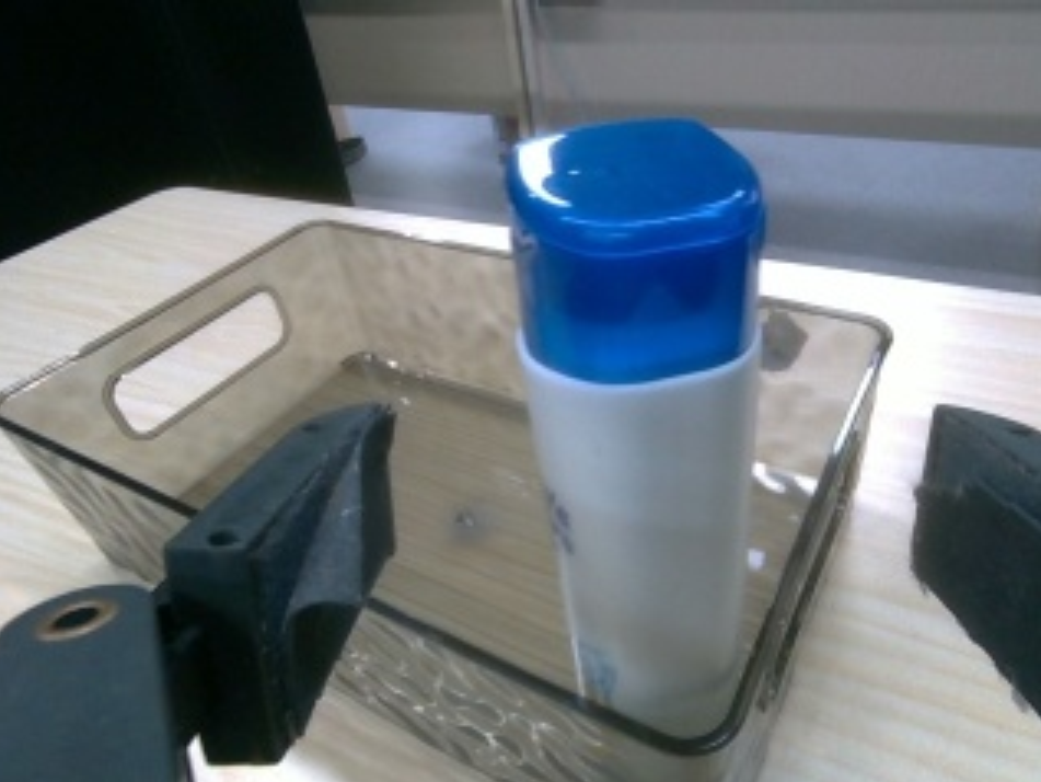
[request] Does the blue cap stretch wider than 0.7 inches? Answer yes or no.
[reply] yes
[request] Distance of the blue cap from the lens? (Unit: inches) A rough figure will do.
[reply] 3
